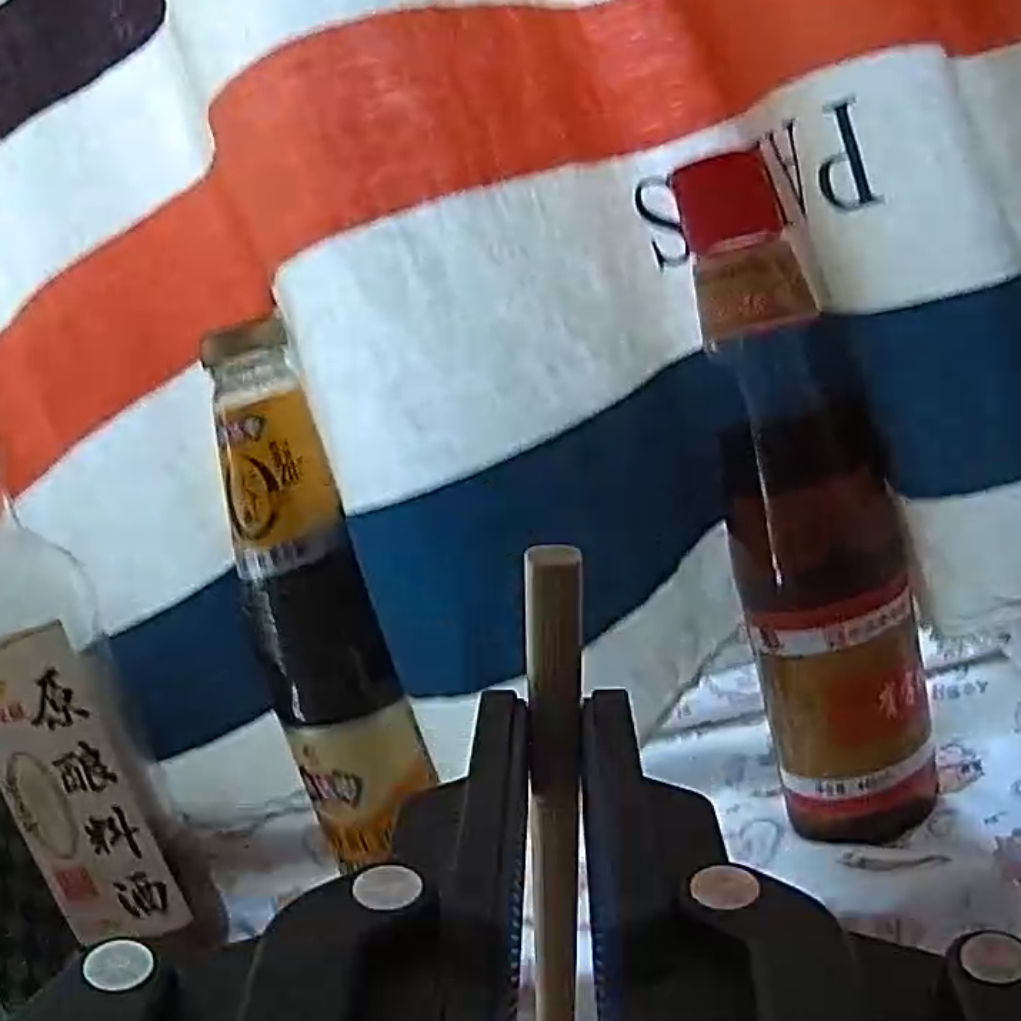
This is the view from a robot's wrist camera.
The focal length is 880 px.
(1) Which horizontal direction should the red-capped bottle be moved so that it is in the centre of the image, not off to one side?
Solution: left
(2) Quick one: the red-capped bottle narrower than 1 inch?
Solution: Nope
